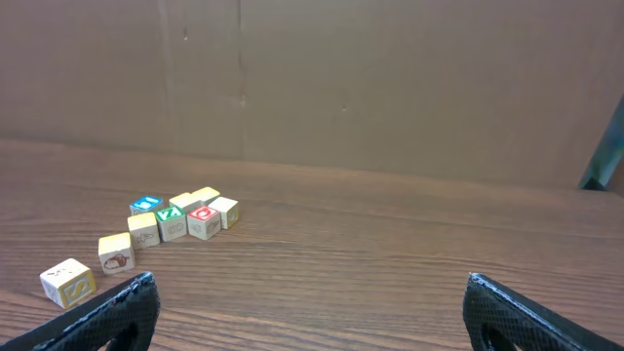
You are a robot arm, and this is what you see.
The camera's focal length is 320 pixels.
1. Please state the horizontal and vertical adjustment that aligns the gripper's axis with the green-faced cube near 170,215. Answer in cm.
17.6 centimeters left / 14.1 centimeters down
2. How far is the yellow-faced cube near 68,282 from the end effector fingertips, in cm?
30.7 centimeters
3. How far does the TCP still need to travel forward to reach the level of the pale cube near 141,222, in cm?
24.7 centimeters
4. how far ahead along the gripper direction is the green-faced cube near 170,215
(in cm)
26.5 centimeters
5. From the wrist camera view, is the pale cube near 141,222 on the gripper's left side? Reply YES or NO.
YES
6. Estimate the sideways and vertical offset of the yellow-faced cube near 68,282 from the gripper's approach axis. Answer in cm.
22.6 centimeters left / 14.3 centimeters down
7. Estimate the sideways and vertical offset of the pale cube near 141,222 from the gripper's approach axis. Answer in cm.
20.3 centimeters left / 13.9 centimeters down
